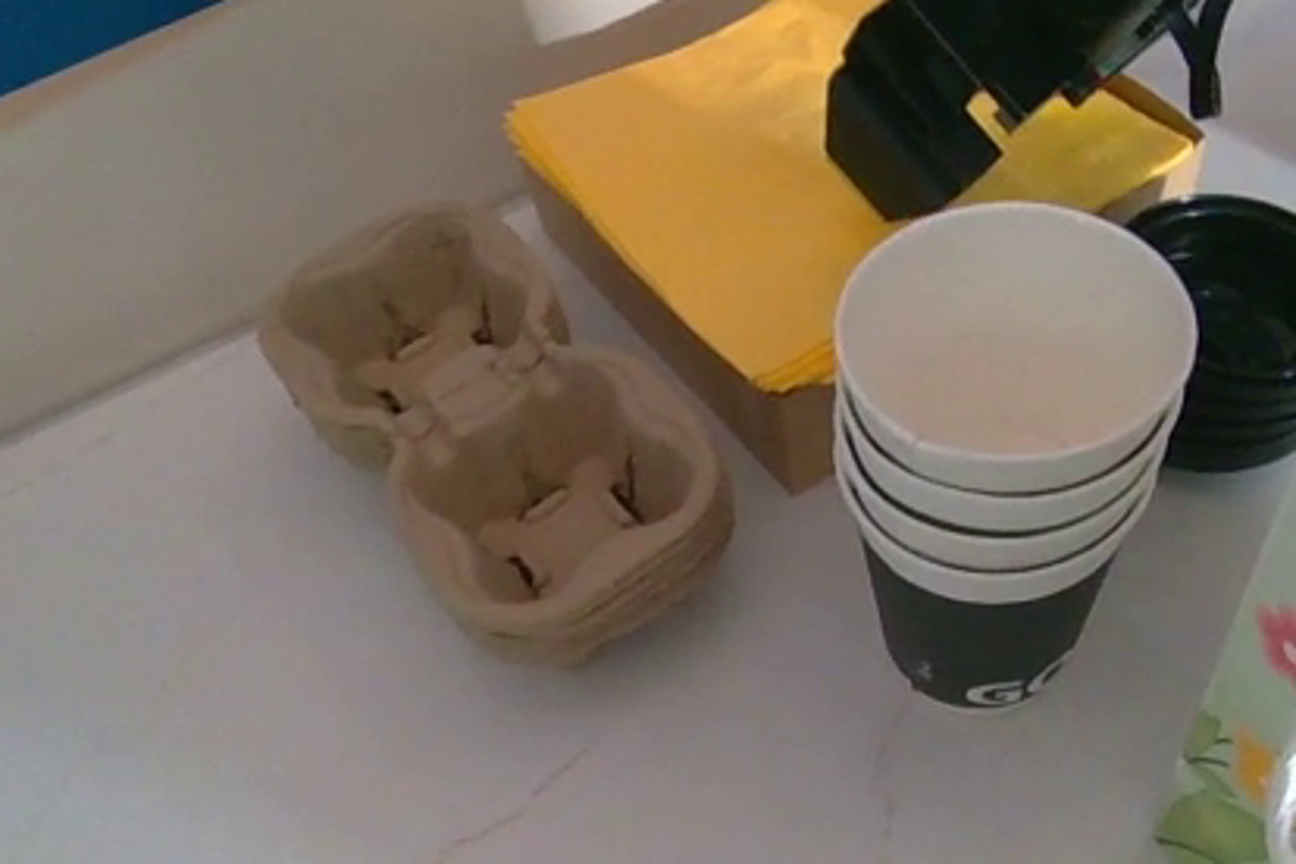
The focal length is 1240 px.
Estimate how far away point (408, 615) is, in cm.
48.0
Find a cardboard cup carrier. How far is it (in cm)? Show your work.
Pixel: (502, 430)
Edge pixels: (396, 504), (606, 350)
Apparent span = √((606 - 396)² + (504 - 350)²) = 260 px
Real span ≈ 9.2 cm
Depth = focal length × real span / apparent span = 1240 × 9.2 / 260 = 43.9 cm
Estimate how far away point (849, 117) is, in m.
0.424
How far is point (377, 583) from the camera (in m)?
0.491
